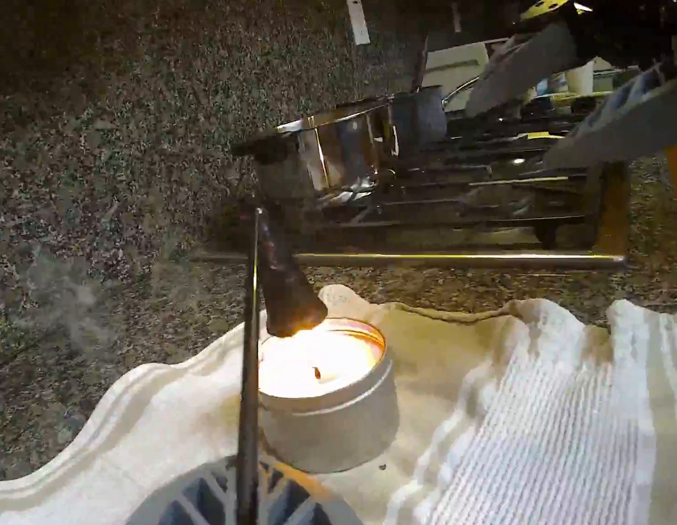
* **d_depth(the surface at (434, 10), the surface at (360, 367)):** 134.9 centimeters
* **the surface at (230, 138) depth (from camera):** 77.3 centimeters
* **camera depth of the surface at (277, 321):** 20.9 centimeters
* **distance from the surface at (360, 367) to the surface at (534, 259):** 24.2 centimeters
